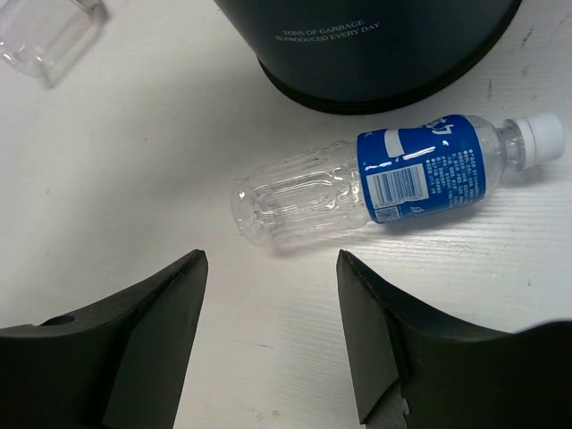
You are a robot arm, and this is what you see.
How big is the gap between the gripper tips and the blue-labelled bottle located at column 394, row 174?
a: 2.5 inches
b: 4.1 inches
b
